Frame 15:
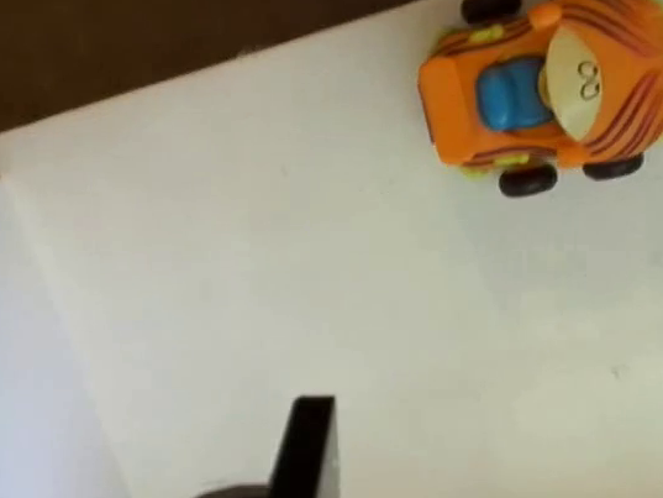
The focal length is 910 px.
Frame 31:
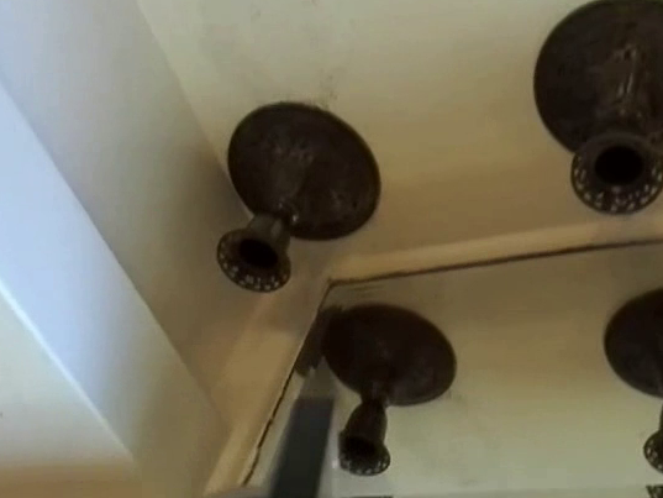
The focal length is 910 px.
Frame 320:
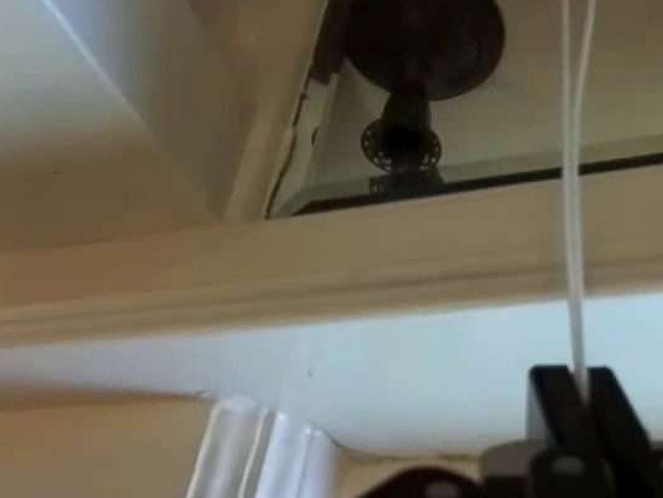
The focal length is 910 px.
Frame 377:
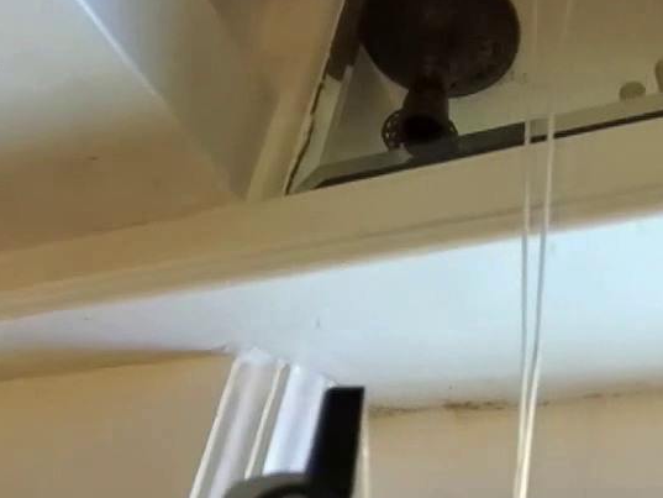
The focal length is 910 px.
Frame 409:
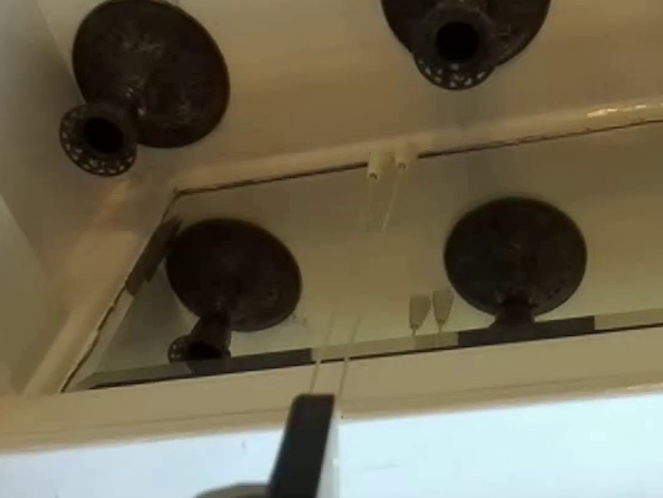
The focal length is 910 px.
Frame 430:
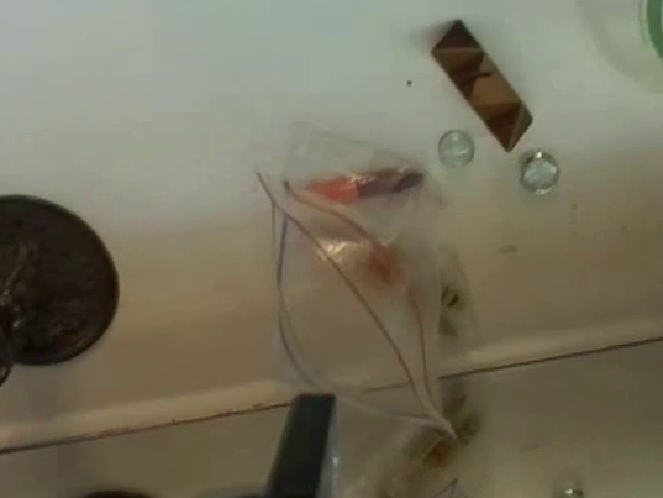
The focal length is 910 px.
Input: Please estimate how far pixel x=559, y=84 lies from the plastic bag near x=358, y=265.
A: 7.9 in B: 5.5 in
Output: B
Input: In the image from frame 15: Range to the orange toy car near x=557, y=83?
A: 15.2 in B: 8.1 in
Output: A
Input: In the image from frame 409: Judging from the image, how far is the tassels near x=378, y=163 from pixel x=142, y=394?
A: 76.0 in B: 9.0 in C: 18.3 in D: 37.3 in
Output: B
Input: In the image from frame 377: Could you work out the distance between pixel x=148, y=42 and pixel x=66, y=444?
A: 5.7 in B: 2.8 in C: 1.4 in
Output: A
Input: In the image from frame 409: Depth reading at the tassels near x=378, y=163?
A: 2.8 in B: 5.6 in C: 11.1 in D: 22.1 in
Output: D
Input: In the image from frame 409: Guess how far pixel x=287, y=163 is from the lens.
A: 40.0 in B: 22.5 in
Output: B
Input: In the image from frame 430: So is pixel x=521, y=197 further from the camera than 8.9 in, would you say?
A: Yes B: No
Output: A
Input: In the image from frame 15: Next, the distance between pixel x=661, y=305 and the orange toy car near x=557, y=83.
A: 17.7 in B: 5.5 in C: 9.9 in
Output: B
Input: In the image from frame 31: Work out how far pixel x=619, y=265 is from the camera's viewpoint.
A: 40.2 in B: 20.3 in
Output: B
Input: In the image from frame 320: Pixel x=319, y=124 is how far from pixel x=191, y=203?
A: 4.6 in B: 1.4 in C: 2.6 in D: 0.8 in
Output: C
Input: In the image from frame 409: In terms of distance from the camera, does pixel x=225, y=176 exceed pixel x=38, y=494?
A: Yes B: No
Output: A
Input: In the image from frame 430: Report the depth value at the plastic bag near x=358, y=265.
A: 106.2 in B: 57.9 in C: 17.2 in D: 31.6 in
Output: C
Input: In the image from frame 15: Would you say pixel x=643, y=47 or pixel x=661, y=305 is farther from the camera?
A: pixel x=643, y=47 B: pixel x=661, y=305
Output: B
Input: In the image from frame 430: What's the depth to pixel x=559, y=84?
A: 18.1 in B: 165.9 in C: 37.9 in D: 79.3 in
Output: A
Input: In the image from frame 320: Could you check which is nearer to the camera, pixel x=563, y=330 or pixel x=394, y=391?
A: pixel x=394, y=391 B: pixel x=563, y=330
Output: B
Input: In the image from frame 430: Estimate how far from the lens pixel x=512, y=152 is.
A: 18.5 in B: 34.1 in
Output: A
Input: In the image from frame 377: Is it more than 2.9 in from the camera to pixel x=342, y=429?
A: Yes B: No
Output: A
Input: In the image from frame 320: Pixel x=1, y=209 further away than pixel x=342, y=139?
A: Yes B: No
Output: B
